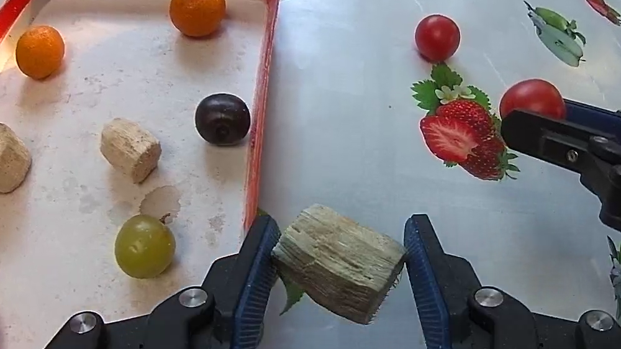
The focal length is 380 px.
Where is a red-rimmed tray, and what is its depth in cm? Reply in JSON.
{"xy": [129, 64], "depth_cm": 21.1}
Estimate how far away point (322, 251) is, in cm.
10.4
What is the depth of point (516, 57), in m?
0.29
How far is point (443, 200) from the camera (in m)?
0.20
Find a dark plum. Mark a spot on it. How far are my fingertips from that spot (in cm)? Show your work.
Where the fingertips would meet: pixel (338, 225), depth ~ 13.1 cm
Dark plum: pixel (222, 118), depth ~ 17.9 cm
Forward = object depth - fingertip depth = 17.9 - 13.1 = 4.8 cm
Right of the fingertips ~ -5.6 cm
Down from the fingertips ~ -3.9 cm
Total distance = sqrt(forward**2 + right**2 + down**2) = sqrt(4.8**2 + (-5.6)**2 + (-3.9)**2) = 8.3 cm
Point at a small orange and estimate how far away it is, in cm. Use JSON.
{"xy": [198, 5], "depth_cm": 21.4}
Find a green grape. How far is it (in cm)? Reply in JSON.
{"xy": [146, 244], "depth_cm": 13.5}
